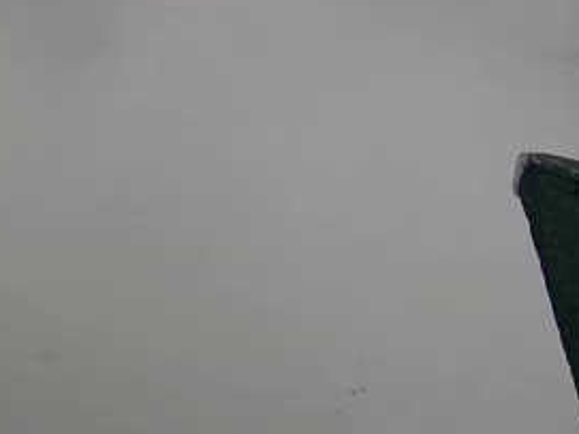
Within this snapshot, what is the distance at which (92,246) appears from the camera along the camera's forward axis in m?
0.196

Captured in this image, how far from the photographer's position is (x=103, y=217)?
0.202m

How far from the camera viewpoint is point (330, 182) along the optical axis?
22.0 centimetres

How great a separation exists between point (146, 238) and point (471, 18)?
13.1 cm

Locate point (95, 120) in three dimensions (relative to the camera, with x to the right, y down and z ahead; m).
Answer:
(-0.051, -0.025, 0.218)

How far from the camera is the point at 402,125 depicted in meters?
0.236

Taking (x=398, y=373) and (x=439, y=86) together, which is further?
(x=439, y=86)

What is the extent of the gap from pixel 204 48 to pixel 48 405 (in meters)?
0.113

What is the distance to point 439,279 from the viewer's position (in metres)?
0.209

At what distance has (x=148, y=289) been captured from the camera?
193 mm

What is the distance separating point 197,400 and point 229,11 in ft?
0.404

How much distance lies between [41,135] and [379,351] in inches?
3.87

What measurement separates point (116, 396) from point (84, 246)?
0.123 ft

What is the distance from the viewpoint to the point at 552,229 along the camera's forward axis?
0.334ft

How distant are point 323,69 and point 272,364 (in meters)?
0.093

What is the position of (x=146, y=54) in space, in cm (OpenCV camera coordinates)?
(-4.1, -4.6, 23.6)

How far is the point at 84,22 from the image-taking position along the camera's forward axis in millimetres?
239

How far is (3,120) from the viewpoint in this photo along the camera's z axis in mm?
213

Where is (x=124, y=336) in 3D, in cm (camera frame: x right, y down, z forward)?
(-3.6, 2.6, 18.5)
